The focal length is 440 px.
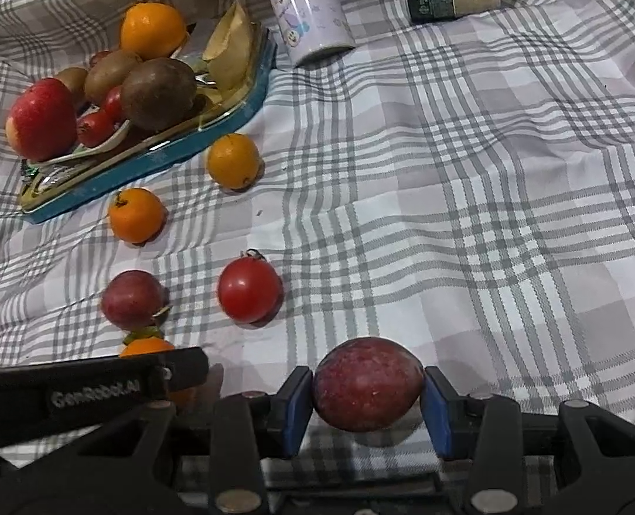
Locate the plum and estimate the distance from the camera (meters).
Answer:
(367, 392), 0.128 meters

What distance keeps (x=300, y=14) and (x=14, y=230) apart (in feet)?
1.278

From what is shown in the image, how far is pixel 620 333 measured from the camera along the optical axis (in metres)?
0.164

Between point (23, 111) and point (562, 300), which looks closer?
point (562, 300)

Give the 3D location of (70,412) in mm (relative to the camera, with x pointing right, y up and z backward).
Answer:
(-72, -43, -105)

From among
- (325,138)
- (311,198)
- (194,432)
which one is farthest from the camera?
(325,138)

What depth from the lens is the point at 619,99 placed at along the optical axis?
246 mm

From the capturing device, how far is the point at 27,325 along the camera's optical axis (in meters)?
0.319

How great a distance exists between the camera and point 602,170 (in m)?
0.209

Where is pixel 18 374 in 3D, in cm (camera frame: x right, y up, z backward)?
(-8.1, -3.0, -9.3)

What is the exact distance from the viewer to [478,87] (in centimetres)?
29.9

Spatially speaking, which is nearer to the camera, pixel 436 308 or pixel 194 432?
pixel 194 432

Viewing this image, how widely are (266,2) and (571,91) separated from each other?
1.201ft

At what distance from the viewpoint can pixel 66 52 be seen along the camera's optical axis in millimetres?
486

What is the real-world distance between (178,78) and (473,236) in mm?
254

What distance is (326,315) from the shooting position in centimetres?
22.6

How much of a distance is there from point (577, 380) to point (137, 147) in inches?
14.54

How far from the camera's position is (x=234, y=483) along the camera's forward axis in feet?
0.203
